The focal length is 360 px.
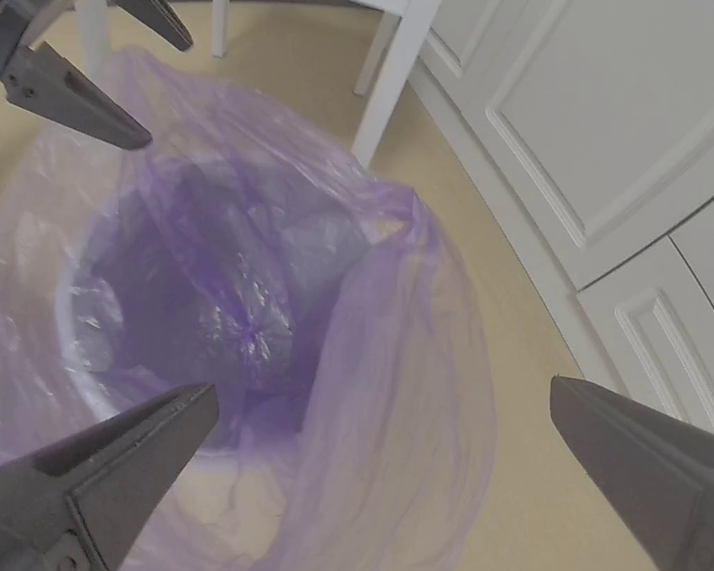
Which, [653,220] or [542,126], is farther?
[542,126]

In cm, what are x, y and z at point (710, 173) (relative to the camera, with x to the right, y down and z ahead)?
(40.1, -10.4, 28.9)

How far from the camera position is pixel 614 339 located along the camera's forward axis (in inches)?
18.57

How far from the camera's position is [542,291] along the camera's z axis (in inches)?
23.43

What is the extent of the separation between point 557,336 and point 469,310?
0.19 m

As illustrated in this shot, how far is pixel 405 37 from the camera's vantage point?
0.861 ft

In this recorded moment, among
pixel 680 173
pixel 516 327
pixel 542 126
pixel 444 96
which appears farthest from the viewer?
pixel 444 96

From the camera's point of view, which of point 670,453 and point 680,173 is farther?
point 680,173

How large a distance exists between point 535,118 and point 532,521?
0.59m

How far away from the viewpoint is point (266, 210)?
0.960 feet

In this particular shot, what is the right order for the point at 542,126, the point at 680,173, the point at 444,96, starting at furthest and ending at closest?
1. the point at 444,96
2. the point at 542,126
3. the point at 680,173

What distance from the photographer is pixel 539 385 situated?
1.760 feet

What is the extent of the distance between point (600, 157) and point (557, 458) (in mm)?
443

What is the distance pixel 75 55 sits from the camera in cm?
55.3

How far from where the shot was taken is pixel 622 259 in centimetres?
43.0

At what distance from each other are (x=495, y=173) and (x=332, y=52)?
51.5cm

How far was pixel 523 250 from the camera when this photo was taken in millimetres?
606

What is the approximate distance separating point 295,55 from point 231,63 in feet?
0.52

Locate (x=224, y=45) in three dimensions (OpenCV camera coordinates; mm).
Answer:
(-295, -497, 640)

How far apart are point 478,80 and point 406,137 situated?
7.56 inches

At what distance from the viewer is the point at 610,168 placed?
16.00 inches

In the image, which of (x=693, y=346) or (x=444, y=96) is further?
(x=444, y=96)

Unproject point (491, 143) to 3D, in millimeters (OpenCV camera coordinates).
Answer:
(244, -247, 589)
